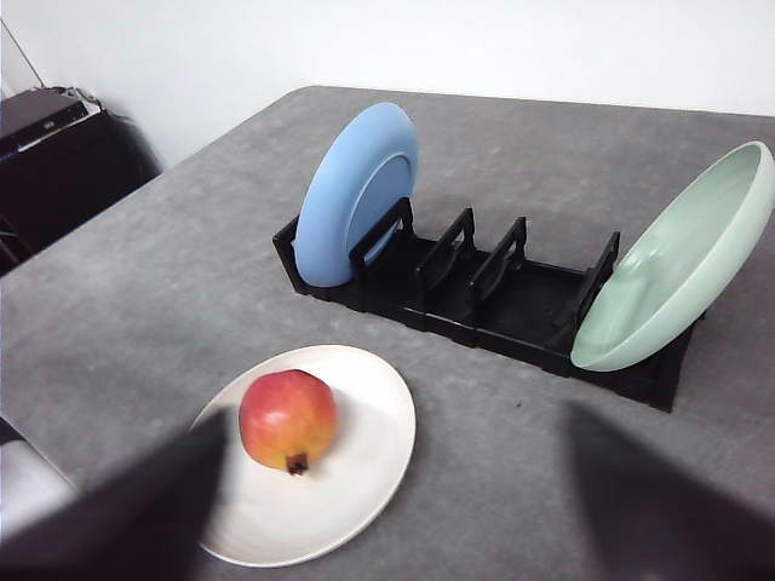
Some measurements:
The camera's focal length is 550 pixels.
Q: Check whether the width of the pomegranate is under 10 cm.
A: yes
